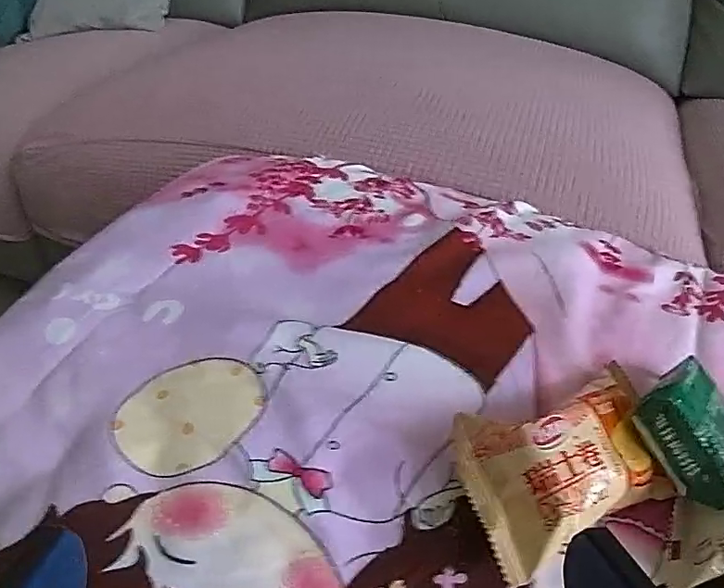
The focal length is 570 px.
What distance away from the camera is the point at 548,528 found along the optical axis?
0.172m

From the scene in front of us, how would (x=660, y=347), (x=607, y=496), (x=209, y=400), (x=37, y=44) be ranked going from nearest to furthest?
1. (x=607, y=496)
2. (x=209, y=400)
3. (x=660, y=347)
4. (x=37, y=44)

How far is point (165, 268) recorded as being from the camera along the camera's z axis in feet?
1.021

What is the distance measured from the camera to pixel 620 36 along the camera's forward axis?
76.6 cm

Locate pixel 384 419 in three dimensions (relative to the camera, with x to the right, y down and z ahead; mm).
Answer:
(9, 51, 228)

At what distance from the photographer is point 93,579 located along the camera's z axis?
171mm

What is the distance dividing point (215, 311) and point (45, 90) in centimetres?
67.2

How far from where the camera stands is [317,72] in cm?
61.6

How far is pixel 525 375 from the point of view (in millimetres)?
249

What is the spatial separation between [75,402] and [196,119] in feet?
1.291

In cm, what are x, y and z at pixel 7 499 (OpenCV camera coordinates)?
(-14.8, 8.2, 19.3)

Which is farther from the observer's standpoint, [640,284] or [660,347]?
[640,284]

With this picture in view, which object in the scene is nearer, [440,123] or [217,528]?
[217,528]

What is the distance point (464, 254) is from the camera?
32.3 cm

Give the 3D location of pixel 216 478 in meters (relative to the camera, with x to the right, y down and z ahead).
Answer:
(-0.056, 0.071, 0.207)

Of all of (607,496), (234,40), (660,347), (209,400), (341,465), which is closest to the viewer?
(607,496)

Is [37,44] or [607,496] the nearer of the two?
[607,496]

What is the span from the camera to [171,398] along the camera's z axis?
0.236 m

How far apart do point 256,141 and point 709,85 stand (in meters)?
0.720

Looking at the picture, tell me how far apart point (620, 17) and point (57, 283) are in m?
0.859

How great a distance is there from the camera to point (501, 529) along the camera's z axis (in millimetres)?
177

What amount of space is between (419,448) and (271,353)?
0.264 ft

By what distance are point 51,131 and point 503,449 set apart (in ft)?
2.190
